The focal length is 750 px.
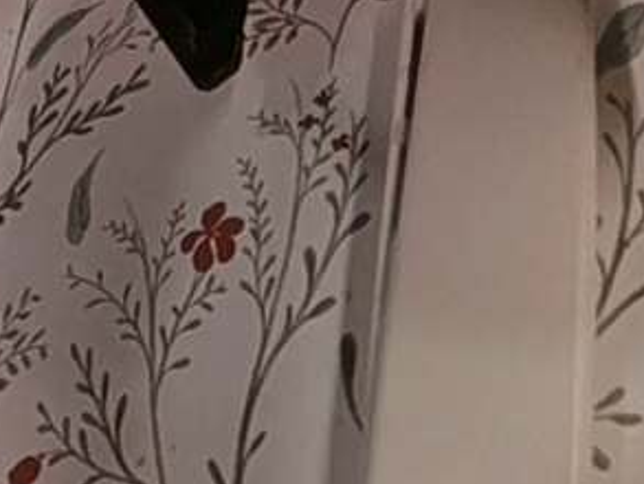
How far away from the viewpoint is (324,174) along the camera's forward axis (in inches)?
5.91

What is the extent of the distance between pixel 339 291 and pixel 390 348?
40 millimetres

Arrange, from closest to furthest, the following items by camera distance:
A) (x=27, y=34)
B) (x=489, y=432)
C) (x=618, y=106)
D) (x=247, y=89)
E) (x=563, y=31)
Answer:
(x=489, y=432) < (x=563, y=31) < (x=618, y=106) < (x=247, y=89) < (x=27, y=34)

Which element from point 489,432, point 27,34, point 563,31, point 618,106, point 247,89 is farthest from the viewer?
point 27,34

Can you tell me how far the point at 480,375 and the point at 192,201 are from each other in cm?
8.5

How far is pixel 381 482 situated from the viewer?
3.51 inches

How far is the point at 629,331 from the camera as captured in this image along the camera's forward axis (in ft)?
0.381

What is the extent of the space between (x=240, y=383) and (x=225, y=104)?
2.59 inches

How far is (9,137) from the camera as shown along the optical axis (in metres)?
0.190

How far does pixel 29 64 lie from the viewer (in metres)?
0.202

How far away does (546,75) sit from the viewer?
0.366ft

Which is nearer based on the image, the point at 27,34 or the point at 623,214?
the point at 623,214

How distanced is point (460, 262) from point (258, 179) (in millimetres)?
65

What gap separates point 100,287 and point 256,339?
4.1 centimetres

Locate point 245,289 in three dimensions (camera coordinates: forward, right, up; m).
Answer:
(0.144, -0.015, -0.009)

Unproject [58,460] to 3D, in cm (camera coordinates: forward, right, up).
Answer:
(14.1, -5.4, -4.2)

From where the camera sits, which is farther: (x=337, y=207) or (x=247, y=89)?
(x=247, y=89)

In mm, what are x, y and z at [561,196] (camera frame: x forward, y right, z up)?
(102, 33, 7)

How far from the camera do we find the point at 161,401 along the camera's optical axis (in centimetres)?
13.9

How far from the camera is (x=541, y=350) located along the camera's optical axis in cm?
9.2

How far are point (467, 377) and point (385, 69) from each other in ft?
0.277

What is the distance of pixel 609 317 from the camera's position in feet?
0.388
